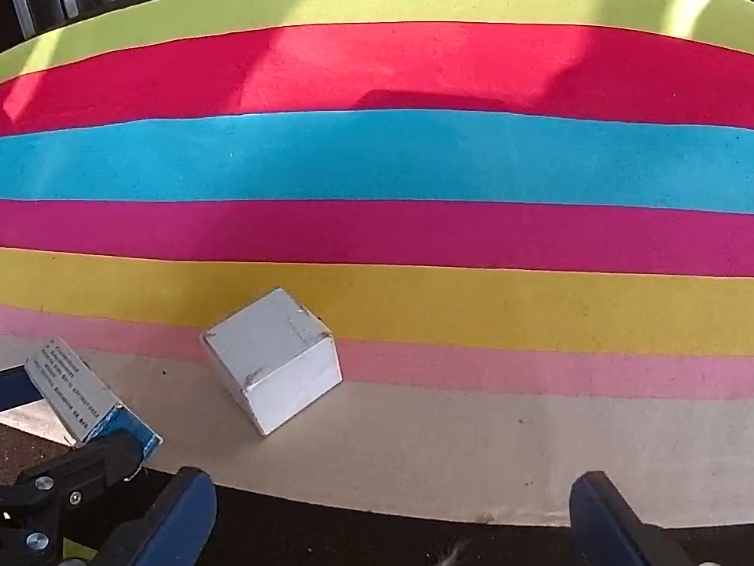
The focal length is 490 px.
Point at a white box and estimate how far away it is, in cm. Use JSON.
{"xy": [274, 356], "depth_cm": 18.5}
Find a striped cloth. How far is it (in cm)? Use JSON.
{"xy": [641, 229], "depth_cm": 23.5}
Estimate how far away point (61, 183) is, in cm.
29.3
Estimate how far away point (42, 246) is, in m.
0.279
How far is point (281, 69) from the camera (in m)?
0.283
